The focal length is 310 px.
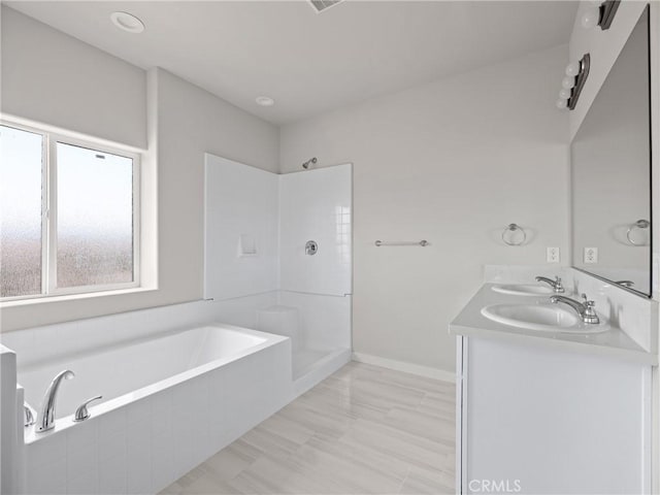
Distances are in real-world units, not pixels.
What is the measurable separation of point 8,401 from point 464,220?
105 inches

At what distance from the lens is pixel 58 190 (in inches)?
81.6

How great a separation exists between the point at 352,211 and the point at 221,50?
1.65 metres

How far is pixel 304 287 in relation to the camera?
10.9 feet

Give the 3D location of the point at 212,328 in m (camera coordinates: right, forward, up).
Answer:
(-0.94, 2.53, -0.65)

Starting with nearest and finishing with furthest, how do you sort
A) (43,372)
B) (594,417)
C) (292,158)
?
(594,417), (43,372), (292,158)

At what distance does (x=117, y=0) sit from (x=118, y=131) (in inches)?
32.1

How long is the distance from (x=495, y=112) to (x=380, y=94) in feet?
3.27

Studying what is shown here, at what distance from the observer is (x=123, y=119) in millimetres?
2270

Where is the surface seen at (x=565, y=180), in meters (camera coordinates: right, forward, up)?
(1.60, 2.14, 0.45)

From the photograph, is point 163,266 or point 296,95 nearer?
point 163,266

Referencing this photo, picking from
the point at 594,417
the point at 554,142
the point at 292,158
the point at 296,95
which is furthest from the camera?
the point at 292,158

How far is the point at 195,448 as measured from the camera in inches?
62.7

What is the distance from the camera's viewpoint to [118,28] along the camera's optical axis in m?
1.94

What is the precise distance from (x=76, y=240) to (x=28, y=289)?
0.40 m

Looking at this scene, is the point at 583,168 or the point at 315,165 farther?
the point at 315,165

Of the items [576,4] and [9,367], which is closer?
[9,367]

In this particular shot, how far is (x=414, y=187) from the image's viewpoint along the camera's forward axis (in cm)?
272

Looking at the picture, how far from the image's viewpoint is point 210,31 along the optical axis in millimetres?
1979

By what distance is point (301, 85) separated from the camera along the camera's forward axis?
2.66 m

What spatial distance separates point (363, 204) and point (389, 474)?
209 centimetres

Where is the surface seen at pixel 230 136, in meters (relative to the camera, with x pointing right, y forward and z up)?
(-0.94, 2.98, 1.05)

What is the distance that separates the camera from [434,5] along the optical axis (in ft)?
5.85
